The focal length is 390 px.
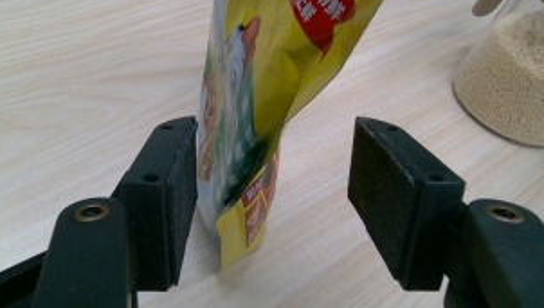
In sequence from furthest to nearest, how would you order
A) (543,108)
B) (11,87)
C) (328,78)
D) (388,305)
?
(543,108) > (11,87) > (388,305) > (328,78)

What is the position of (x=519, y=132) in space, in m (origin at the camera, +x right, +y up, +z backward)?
(0.147, 0.013, -0.240)

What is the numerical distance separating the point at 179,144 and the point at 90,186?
0.103 meters

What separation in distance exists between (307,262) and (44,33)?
204 mm

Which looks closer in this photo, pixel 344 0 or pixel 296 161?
pixel 344 0

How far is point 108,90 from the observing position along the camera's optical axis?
21.1 cm

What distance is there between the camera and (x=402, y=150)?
9.1 cm

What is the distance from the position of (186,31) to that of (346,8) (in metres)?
0.207

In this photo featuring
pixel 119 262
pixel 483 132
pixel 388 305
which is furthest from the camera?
pixel 483 132

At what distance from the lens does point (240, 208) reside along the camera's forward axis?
115 millimetres

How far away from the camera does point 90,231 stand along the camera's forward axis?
0.067 m

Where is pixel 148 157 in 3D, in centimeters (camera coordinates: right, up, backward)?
(-2.8, -0.1, -8.7)

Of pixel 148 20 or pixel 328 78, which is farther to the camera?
pixel 148 20

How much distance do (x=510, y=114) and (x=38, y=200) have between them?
0.837ft

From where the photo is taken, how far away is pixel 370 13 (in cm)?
7.0

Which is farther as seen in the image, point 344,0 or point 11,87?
point 11,87

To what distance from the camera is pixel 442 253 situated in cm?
8.4

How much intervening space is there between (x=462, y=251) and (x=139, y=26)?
23.6cm

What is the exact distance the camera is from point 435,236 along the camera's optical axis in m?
0.083

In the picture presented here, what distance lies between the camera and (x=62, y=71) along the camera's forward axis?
21.3cm

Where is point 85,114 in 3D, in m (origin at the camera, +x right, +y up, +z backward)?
(-0.098, 0.021, -0.198)

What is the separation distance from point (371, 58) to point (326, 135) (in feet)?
0.282

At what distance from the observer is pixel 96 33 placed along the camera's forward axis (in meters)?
0.238
